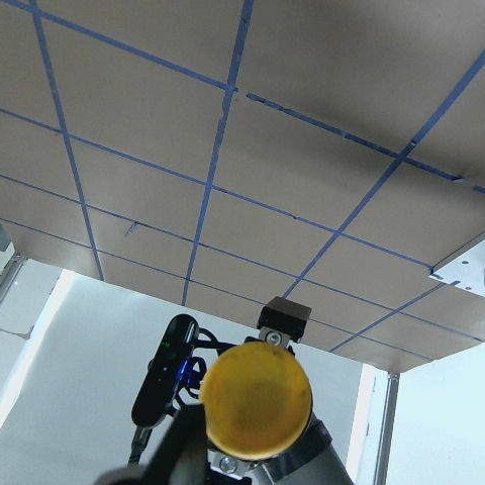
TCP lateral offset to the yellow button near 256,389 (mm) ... 34 left
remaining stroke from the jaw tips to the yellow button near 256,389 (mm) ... 26
